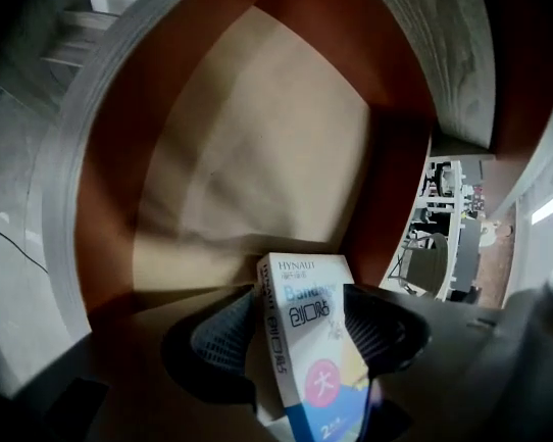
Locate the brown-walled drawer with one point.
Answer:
(223, 153)

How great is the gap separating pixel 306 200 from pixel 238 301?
87 millimetres

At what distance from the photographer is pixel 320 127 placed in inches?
4.25

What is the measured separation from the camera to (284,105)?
8.9 centimetres

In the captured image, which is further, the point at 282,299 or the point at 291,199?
the point at 291,199

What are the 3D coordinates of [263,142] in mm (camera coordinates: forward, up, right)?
(91, 50, -9)

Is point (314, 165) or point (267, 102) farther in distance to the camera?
point (314, 165)

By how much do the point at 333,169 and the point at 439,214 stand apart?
288.8 cm

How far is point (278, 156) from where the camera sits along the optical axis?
0.099 m

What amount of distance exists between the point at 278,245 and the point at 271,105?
100 millimetres

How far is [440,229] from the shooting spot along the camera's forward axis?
5.266ft

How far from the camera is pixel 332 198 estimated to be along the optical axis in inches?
5.36

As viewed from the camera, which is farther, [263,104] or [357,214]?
[357,214]

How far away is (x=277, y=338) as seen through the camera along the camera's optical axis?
0.078 m

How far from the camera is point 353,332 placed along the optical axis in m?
0.074

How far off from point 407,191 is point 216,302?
0.559 feet

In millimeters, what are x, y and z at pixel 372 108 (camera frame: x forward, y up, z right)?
(129, 129, 107)

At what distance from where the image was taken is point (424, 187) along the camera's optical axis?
2216mm
